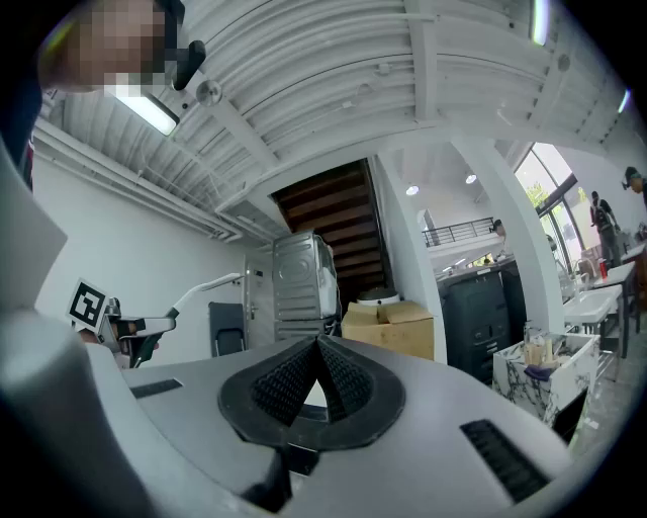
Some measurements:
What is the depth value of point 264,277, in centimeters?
326.3
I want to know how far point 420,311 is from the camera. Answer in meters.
0.854
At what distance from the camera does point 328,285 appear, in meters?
1.402
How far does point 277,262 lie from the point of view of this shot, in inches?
58.7
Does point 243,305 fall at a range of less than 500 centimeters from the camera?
Yes.
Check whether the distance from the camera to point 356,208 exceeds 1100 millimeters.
Yes.
